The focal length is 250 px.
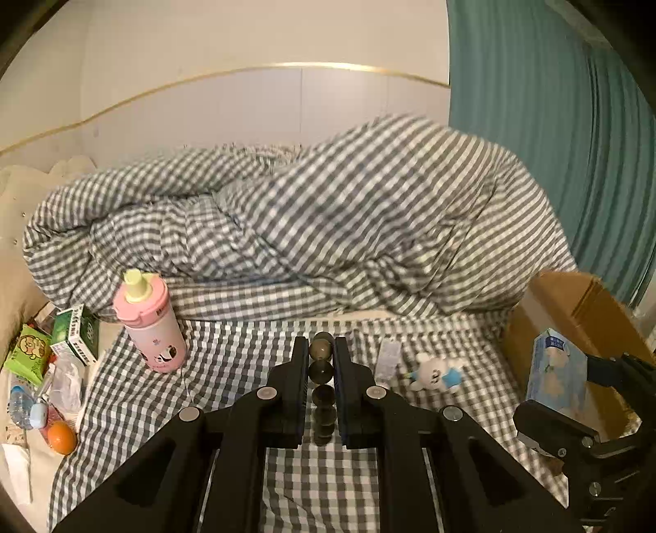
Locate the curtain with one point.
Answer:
(545, 135)

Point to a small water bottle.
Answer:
(19, 404)

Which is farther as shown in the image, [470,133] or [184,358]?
[470,133]

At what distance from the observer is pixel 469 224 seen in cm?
36.0

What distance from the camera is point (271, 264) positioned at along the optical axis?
0.360 meters

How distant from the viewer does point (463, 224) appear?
36.1 centimetres

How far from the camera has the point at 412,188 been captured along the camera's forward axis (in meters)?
0.325

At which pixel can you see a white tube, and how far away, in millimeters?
[390,360], 342 millimeters

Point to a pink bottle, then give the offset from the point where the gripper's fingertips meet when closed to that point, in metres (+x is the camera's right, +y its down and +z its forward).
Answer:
(150, 324), offset (-0.211, 0.020, 0.134)

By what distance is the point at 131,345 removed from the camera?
13.44 inches

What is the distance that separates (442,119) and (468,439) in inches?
53.18

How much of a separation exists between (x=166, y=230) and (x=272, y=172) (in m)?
0.192

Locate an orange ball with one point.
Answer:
[62,438]

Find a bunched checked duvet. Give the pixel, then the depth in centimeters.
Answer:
[328,229], 34.2 centimeters

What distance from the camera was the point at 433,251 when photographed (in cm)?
36.9

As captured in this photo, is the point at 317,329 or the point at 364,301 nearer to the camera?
the point at 317,329

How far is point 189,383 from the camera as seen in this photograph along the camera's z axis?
308 mm

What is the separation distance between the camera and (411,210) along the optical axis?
33.8cm

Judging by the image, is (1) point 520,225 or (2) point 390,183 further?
(1) point 520,225

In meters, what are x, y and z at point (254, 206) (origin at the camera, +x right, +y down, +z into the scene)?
(-0.087, -0.102, 0.328)

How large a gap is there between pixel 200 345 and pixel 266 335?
0.113 m

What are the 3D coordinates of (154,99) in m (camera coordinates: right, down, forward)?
(-0.816, -0.904, 0.810)

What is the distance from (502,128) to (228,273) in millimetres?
1598
